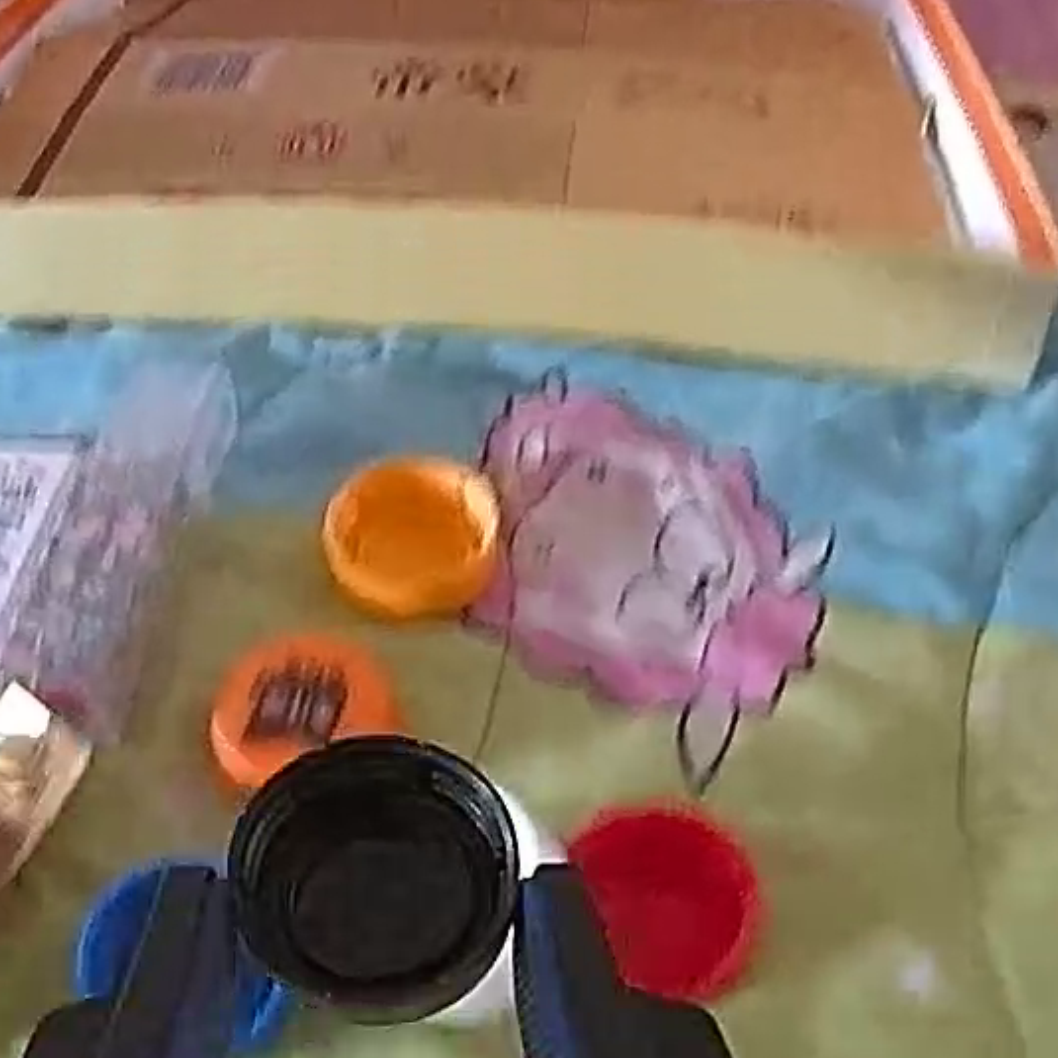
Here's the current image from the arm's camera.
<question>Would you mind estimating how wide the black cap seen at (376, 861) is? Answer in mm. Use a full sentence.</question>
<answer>The black cap seen at (376, 861) is approximately 29 millimeters in width.</answer>
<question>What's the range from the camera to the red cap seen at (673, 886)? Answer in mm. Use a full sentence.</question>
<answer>The red cap seen at (673, 886) sits 172 millimeters from the camera.</answer>
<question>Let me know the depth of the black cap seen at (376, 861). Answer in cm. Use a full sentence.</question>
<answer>The camera is separated from the black cap seen at (376, 861) by 12 centimeters.</answer>
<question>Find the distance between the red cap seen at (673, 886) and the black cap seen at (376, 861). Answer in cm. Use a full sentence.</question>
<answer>The red cap seen at (673, 886) and the black cap seen at (376, 861) are 7 centimeters apart.</answer>
